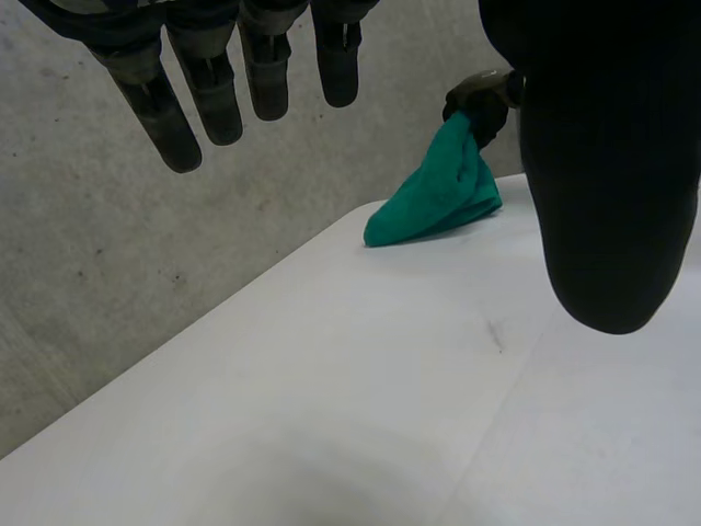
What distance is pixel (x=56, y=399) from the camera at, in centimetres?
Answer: Around 56.5 centimetres.
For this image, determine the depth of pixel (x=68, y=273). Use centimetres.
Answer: 57.8 centimetres from the camera.
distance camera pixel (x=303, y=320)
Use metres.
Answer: I'd say 0.525 metres.
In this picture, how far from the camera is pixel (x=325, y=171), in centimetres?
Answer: Around 90.5 centimetres.
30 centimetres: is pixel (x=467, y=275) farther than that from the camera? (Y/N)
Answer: Y
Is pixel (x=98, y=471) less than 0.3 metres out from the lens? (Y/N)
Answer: N
